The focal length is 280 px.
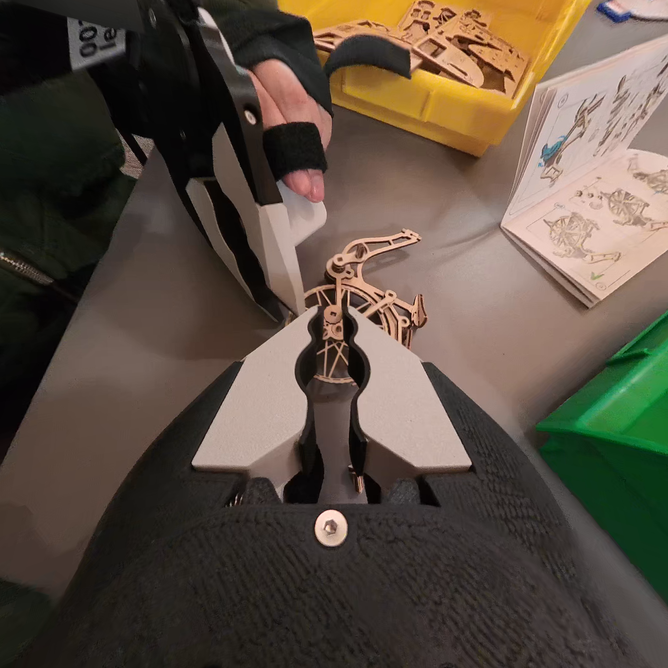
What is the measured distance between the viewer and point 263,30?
153mm

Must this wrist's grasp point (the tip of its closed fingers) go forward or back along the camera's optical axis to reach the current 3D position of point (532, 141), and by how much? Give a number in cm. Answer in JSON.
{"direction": "forward", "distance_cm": 2.4}

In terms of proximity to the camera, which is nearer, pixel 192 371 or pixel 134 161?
pixel 192 371

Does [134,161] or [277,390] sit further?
[134,161]

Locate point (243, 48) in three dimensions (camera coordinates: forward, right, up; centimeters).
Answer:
(14.7, -4.8, 15.0)

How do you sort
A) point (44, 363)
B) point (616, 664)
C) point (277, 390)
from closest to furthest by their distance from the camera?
point (616, 664), point (277, 390), point (44, 363)

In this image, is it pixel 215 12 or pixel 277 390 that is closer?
pixel 277 390

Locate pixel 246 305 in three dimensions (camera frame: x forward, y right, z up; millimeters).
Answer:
(199, -62, 20)

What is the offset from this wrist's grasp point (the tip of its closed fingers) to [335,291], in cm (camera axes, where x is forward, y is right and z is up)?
(3.1, 0.1, 1.5)

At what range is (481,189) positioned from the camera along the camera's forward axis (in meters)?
0.242

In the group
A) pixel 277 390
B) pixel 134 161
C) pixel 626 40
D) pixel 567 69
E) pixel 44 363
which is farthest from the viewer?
pixel 134 161

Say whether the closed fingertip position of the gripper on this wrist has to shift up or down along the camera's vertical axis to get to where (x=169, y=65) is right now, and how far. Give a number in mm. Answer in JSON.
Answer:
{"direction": "up", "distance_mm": 111}

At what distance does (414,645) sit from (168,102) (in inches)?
8.50

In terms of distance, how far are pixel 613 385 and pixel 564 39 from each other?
0.206m

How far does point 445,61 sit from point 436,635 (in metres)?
0.335

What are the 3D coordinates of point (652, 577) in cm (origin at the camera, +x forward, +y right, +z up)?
(13.6, 15.5, -11.8)

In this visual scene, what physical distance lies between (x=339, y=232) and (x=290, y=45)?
11.0cm

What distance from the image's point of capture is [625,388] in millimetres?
129

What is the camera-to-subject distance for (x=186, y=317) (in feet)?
0.641

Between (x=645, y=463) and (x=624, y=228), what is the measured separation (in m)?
0.203

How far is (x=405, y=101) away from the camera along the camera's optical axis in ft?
0.744

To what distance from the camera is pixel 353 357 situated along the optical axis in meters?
0.104

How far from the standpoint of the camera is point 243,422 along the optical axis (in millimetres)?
75

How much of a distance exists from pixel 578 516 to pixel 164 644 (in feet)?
0.671

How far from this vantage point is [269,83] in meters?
0.145

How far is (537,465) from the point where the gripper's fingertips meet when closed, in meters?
0.150

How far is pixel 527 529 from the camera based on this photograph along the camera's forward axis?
53mm
